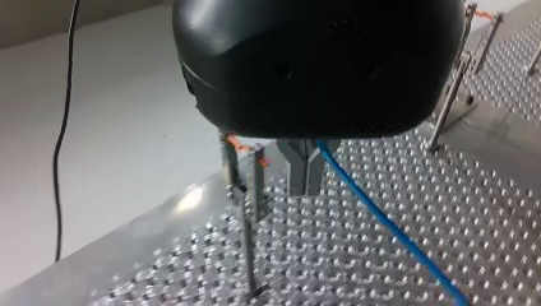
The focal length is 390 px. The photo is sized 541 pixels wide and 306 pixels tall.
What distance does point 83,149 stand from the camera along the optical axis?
1.473m

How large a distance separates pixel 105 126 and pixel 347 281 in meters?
1.476

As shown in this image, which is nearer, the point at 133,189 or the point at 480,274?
the point at 480,274

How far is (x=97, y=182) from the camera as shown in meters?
1.346

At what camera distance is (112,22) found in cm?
232.7

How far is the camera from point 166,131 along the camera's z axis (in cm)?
155.2

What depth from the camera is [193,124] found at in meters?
1.591

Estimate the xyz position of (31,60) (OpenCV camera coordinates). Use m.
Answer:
(-1.247, -0.535, 1.989)

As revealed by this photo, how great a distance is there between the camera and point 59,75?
1.876 metres

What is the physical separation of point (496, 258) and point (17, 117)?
183.6 centimetres

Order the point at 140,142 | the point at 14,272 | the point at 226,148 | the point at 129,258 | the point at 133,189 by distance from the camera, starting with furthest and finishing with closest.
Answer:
the point at 140,142 > the point at 133,189 > the point at 14,272 > the point at 129,258 > the point at 226,148

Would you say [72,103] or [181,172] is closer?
[181,172]

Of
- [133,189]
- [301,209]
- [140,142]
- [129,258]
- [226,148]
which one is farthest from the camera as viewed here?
[140,142]

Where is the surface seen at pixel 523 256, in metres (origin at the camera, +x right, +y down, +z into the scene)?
(0.223, 0.082, 0.348)

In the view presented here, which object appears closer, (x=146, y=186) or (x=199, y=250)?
(x=199, y=250)

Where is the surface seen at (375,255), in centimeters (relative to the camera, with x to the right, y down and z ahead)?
(9.0, 8.1, 34.7)

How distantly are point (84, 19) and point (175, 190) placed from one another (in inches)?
62.18

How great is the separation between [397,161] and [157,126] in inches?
51.03

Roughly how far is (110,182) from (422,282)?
1.233 m

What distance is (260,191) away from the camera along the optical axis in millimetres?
224

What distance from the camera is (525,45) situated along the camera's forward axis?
2.182 ft

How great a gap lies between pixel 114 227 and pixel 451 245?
1.085 meters

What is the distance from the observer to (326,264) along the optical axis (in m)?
0.340
